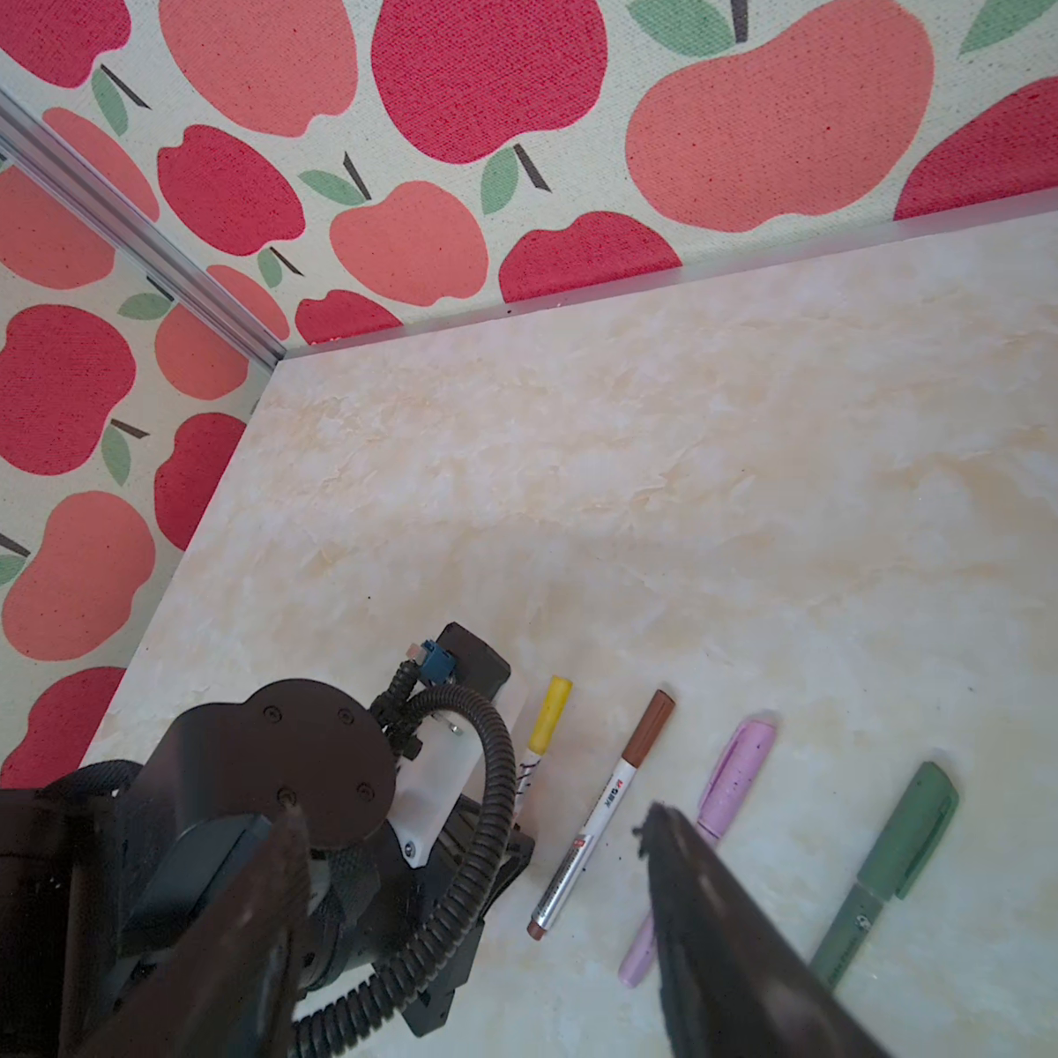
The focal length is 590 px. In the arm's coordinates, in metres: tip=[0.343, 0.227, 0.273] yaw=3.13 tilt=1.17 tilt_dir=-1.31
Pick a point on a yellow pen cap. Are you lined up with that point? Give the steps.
Yellow pen cap: pixel (558, 692)
Going straight down, the gripper lands at: (768, 913)
Error right in the picture ≈ -0.086 m
Error up in the picture ≈ 0.108 m
Picture right, in the arm's axes = (cos(yaw), sin(yaw)) = (cos(3.13), sin(3.13)) = (-1.000, 0.012)
Picture up, in the arm's axes = (-sin(yaw), cos(yaw)) = (-0.012, -1.000)
Move = error right × picture right + error up × picture up = -0.086 × (-1.000, 0.012) + 0.108 × (-0.012, -1.000) = (0.085, -0.109) m
Target = tip + move = (0.343, 0.227) + (0.085, -0.109) = (0.428, 0.118) m
Length of the move = √(0.085² + (-0.109)²) = 0.138 m
Lined up (within 0.02 m)? 0.138 ≥ 0.02, so no
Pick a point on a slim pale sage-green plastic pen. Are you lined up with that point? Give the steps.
Slim pale sage-green plastic pen: pixel (911, 835)
Going straight down, the gripper lands at: (768, 913)
Error right in the picture ≈ 0.067 m
Error up in the picture ≈ 0.024 m
Picture right, in the arm's axes = (cos(yaw), sin(yaw)) = (cos(3.13), sin(3.13)) = (-1.000, 0.012)
Picture up, in the arm's axes = (-sin(yaw), cos(yaw)) = (-0.012, -1.000)
Move = error right × picture right + error up × picture up = 0.067 × (-1.000, 0.012) + 0.024 × (-0.012, -1.000) = (-0.067, -0.023) m
Target = tip + move = (0.343, 0.227) + (-0.067, -0.023) = (0.276, 0.204) m
Length of the move = √((-0.067)² + (-0.023)²) = 0.071 m
Lined up (within 0.02 m)? 0.071 ≥ 0.02, so no
